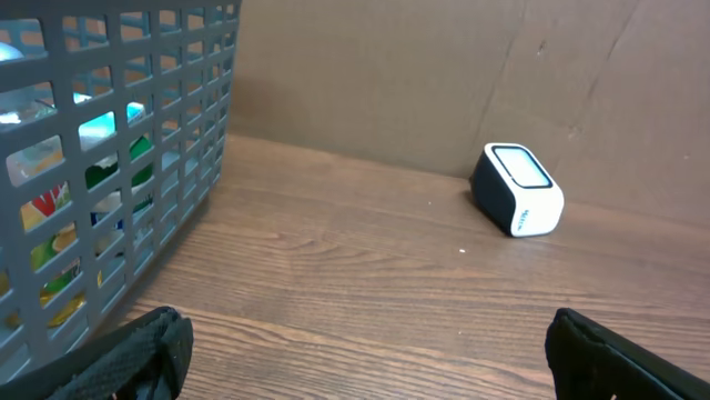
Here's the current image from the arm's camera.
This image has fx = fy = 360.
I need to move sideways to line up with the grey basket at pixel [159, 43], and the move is 114 millimetres to the left.
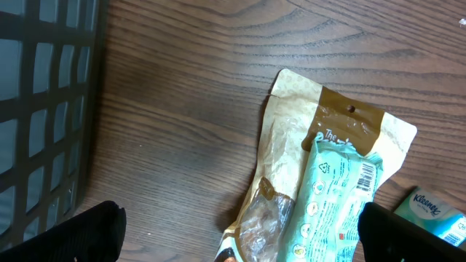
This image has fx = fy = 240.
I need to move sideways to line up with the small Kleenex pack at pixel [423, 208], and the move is 189 millimetres to the right.
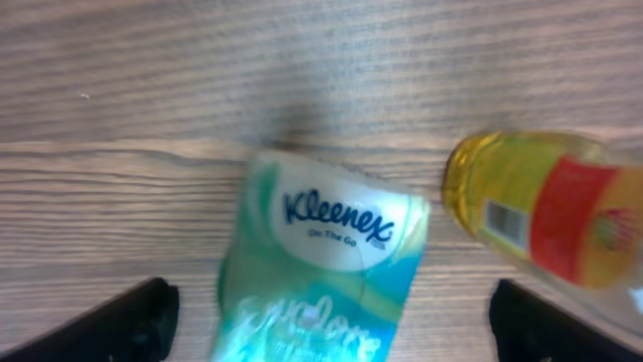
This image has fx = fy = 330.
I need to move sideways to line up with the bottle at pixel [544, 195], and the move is 85 millimetres to the right.
